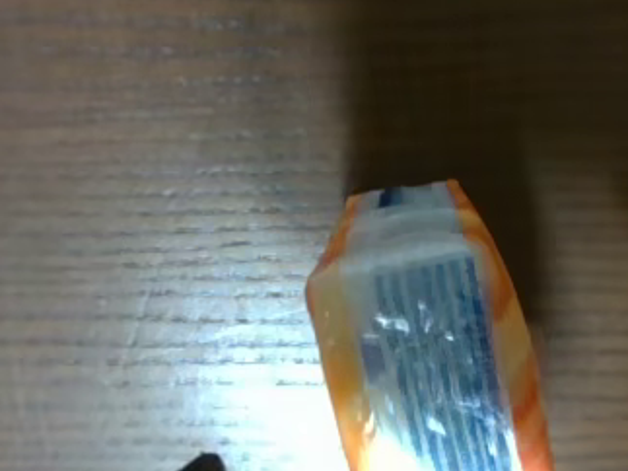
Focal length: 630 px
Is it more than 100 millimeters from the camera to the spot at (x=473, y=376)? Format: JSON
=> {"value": false}
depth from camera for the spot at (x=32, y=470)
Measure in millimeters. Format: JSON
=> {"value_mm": 162}
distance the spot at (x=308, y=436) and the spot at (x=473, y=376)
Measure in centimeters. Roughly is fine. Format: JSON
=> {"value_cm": 8}
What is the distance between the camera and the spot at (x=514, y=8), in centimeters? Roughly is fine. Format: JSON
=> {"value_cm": 12}
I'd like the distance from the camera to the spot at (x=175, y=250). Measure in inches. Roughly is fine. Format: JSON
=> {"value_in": 6}
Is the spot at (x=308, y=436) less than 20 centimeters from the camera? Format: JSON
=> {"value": true}
